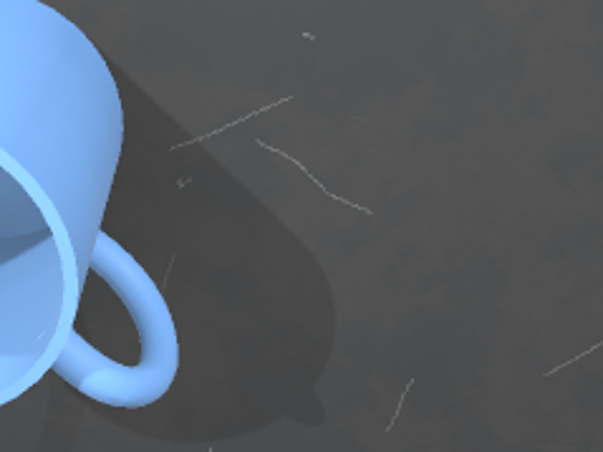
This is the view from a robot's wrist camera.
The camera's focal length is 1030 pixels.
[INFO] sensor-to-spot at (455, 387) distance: 34.0 centimetres
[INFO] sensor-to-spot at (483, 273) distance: 32.0 centimetres
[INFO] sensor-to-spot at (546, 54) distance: 28.9 centimetres
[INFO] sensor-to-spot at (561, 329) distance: 33.1 centimetres
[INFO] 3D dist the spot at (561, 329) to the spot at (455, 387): 3.8 centimetres
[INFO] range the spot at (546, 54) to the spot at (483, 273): 7.0 centimetres
